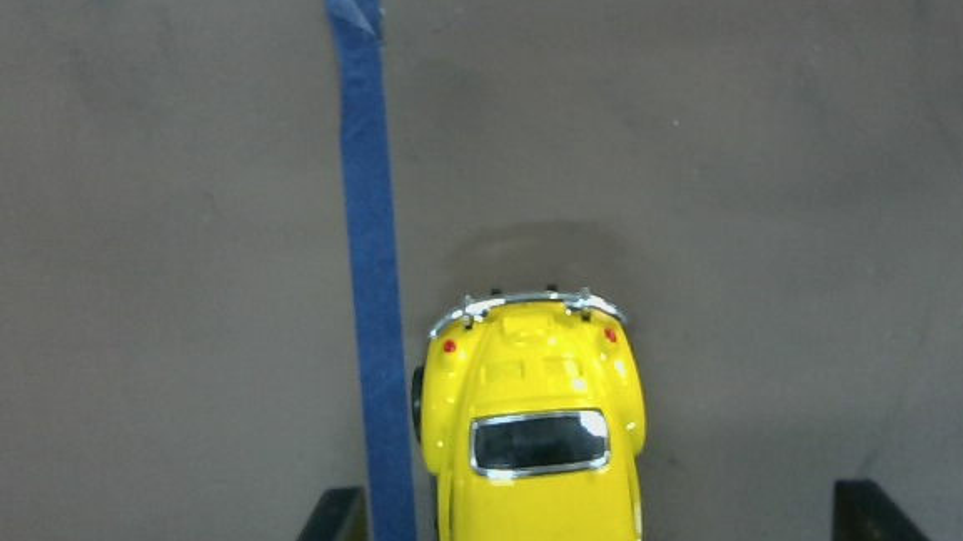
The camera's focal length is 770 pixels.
**In this wrist-cam shot, is the yellow beetle car at (528, 406) on the left or the right side of the fingers?**
left

**Before grasping, in my camera's picture, do I need to go up or down to point straight at the yellow beetle car at (528, 406)?**
up

